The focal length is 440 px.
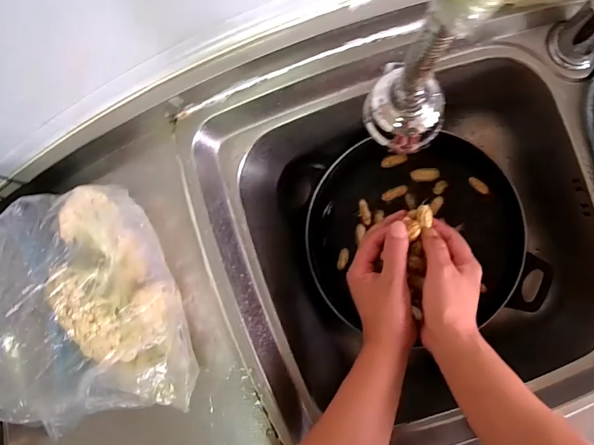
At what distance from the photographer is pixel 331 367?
1.696ft

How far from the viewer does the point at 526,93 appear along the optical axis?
41.2 cm

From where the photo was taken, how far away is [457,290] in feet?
1.21

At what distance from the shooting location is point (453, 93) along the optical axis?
515 millimetres

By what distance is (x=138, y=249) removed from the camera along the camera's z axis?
15.16 inches

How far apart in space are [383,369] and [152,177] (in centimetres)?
31.2

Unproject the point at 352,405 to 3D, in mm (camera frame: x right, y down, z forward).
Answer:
(41, 161, 359)

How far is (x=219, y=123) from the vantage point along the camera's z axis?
0.44m

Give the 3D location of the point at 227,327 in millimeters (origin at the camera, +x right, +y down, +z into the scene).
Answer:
(-75, 105, 436)

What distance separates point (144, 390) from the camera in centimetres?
34.8

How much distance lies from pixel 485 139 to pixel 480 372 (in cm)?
33.6

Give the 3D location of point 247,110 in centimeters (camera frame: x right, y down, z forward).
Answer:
(-5.4, -11.1, 43.3)

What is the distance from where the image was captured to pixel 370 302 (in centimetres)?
40.0

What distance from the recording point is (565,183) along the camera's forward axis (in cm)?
41.6
